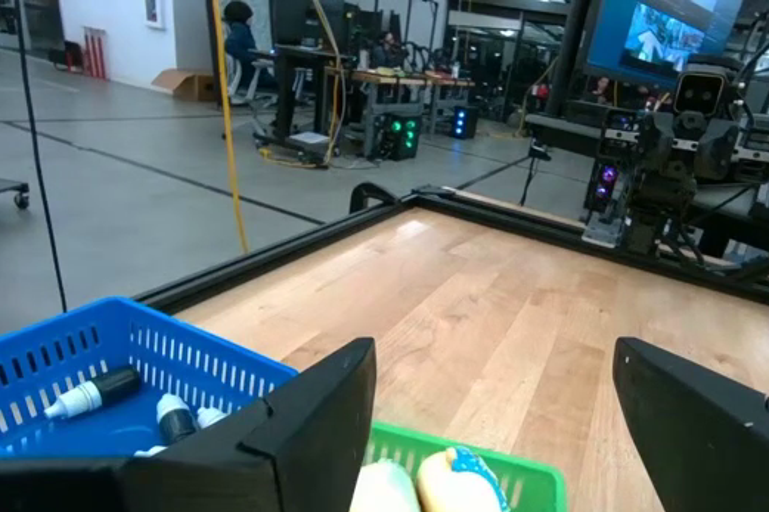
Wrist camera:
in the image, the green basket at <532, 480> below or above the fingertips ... Below.
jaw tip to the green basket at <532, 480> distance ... 6.2 inches.
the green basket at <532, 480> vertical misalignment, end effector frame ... Down: 4.9 inches.
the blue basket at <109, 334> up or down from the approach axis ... Down.
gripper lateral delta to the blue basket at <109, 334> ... Left: 9.1 inches.
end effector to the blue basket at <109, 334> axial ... 7.0 inches.
